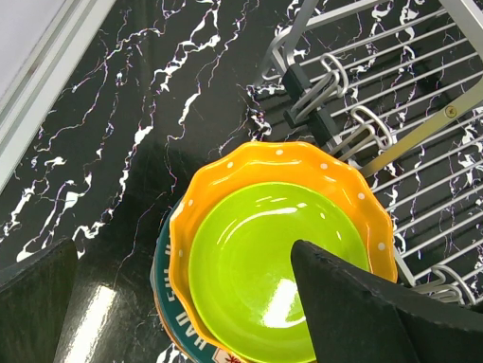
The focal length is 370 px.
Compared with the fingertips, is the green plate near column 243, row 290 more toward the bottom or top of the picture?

Bottom

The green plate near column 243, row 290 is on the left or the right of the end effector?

Right

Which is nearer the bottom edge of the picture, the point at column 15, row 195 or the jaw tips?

The jaw tips

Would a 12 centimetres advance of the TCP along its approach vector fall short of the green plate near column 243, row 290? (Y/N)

N

